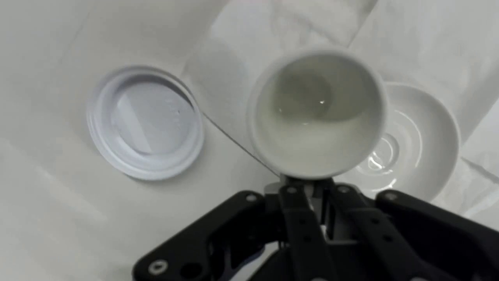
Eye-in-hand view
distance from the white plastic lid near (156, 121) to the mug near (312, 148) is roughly 14.1 centimeters
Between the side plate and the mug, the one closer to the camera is the mug.
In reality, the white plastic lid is 9.2 centimeters wide.
